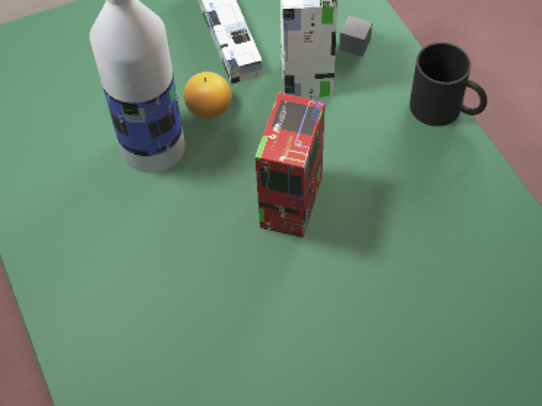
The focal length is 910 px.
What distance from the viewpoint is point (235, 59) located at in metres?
1.328

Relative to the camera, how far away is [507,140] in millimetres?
2027

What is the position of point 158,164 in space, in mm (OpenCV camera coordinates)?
(-152, -53, 1256)

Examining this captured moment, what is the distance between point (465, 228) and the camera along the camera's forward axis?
1.209 m

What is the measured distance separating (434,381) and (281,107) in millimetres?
383

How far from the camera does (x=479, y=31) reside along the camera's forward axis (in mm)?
2207

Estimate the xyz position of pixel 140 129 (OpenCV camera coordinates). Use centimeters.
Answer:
(-16.5, -9.5, 118.5)

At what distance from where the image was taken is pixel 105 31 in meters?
1.061

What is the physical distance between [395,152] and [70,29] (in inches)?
21.04

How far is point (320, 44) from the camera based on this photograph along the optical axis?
123.5 cm

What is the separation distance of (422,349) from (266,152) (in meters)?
0.311

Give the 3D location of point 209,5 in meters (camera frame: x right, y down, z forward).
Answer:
(-0.093, -0.301, 1.386)

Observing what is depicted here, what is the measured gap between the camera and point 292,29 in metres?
1.208

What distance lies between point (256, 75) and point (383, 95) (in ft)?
0.628

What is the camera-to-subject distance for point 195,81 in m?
1.280

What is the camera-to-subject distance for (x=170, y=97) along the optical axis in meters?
1.169
